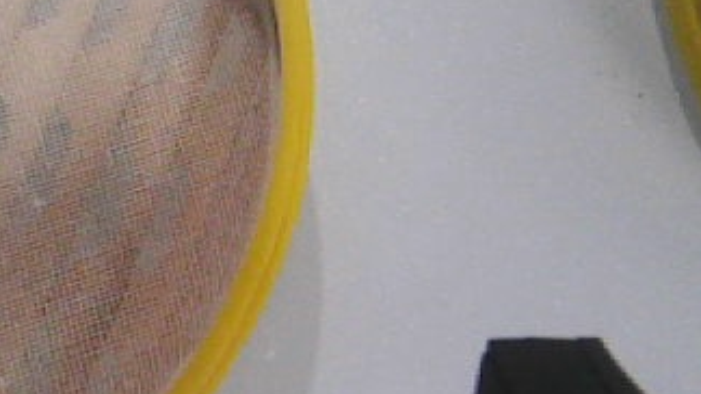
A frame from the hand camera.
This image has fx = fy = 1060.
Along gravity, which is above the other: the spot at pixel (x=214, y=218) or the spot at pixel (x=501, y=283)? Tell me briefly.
The one that's higher is the spot at pixel (x=214, y=218).

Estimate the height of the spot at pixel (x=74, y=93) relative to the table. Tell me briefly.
Relative to the table, the height of the spot at pixel (x=74, y=93) is 26 mm.

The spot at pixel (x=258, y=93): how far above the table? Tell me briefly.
The spot at pixel (x=258, y=93) is 33 mm above the table.

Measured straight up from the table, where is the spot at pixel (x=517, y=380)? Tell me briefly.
Measured up from the table, the spot at pixel (x=517, y=380) is at 176 mm.

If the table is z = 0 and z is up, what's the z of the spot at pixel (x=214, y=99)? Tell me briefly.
The spot at pixel (x=214, y=99) is 30 mm above the table.

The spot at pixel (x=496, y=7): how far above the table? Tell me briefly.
Relative to the table, the height of the spot at pixel (x=496, y=7) is 0 mm.

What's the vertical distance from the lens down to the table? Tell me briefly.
The lens's height over the table is 277 mm.

